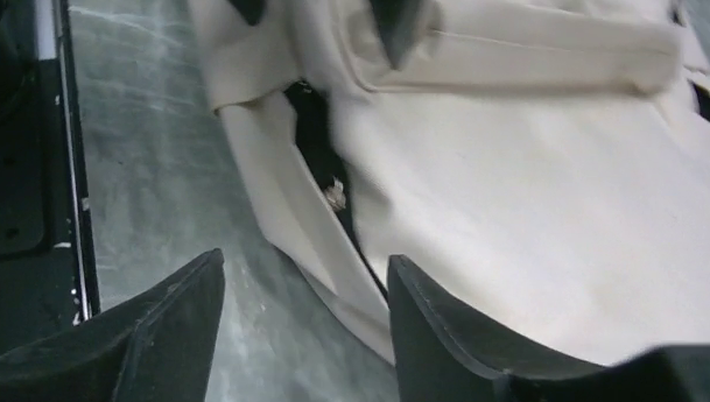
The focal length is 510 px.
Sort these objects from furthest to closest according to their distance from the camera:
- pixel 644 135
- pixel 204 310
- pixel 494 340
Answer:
pixel 644 135 > pixel 204 310 > pixel 494 340

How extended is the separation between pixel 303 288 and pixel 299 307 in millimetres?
11

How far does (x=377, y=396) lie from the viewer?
27.0 centimetres

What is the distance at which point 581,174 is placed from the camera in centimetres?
26.7

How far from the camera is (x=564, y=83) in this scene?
0.310 meters

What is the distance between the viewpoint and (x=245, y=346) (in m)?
0.260

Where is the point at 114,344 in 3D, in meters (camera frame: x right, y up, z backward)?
(-0.039, -0.023, -0.078)

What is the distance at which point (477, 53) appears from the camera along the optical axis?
27.9 cm

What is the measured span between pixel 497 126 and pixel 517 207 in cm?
5.3

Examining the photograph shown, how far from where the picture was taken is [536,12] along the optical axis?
0.268 meters

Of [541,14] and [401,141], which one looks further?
[541,14]

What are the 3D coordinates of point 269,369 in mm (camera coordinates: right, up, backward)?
(-45, -88, -260)

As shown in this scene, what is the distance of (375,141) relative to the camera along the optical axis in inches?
9.00

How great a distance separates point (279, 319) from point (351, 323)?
42 millimetres

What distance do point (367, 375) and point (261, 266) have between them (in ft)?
0.271

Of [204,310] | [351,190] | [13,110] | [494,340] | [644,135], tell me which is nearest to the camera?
[494,340]

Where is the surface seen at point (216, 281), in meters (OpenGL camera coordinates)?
(-0.039, -0.023, -0.140)

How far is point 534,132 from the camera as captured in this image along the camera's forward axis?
0.278 metres

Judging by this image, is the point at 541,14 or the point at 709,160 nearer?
the point at 541,14

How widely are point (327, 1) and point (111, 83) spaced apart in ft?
0.465

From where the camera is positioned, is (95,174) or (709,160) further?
(709,160)

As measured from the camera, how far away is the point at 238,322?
26.4cm

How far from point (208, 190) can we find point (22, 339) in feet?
0.385
